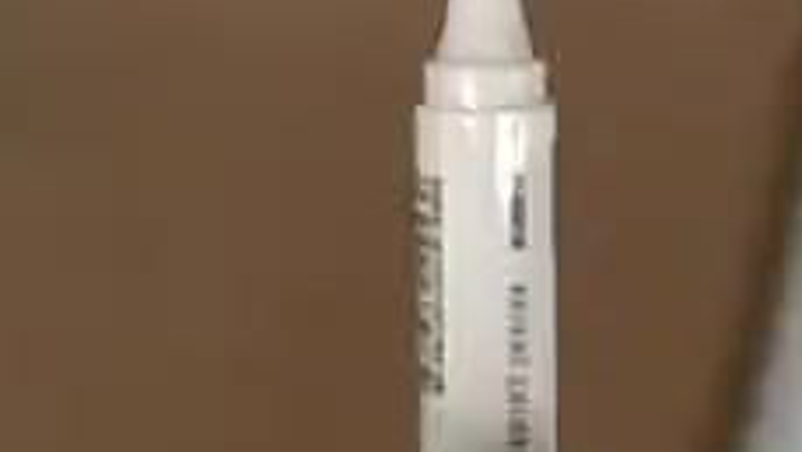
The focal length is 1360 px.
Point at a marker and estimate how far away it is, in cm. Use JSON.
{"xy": [485, 110], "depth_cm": 13.6}
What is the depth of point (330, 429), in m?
0.41
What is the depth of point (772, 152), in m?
0.38
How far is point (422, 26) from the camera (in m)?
0.37
